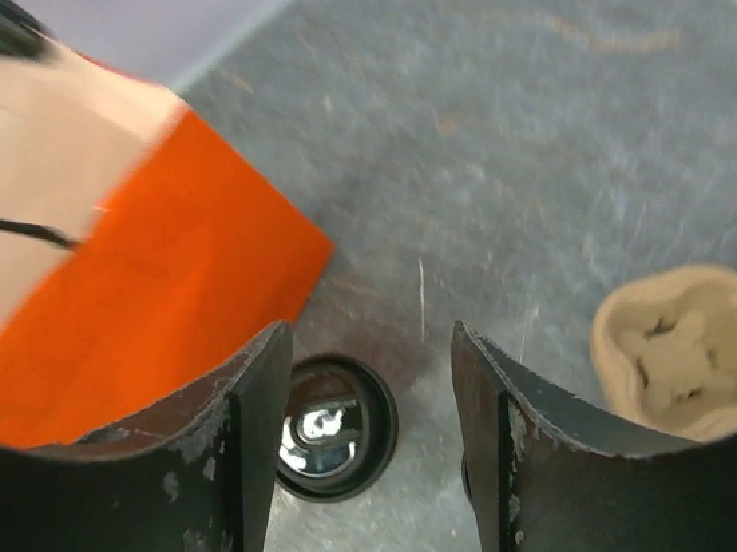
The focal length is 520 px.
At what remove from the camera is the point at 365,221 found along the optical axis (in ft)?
1.543

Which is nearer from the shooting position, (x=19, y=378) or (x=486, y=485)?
(x=486, y=485)

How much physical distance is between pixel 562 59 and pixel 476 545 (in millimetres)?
417

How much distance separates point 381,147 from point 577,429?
441 millimetres

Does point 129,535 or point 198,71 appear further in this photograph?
point 198,71

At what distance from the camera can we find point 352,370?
0.323m

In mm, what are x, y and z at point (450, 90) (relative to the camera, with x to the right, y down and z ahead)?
(78, -178, 494)

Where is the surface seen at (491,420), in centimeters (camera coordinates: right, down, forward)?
(2.3, 2.6, 9.6)

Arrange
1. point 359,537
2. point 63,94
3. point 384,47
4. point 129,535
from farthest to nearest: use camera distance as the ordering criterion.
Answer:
point 384,47 > point 359,537 > point 63,94 > point 129,535

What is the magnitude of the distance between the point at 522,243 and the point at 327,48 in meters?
0.303

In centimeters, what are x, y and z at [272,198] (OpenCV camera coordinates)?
(-6.0, -4.9, 32.8)

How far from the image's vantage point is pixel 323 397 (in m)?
0.319

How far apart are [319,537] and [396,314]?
0.584 feet

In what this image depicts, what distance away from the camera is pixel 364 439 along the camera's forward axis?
0.301 meters

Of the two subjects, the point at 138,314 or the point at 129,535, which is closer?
the point at 129,535

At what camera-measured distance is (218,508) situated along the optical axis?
80 mm

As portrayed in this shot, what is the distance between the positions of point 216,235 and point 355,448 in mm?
143

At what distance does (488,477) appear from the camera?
3.90 inches

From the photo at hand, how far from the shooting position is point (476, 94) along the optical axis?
48.4 cm

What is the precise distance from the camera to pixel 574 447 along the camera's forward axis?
64 millimetres

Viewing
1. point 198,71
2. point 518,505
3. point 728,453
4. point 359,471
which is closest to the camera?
point 728,453

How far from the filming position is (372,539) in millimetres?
382

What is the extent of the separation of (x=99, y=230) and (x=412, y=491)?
28.4 centimetres
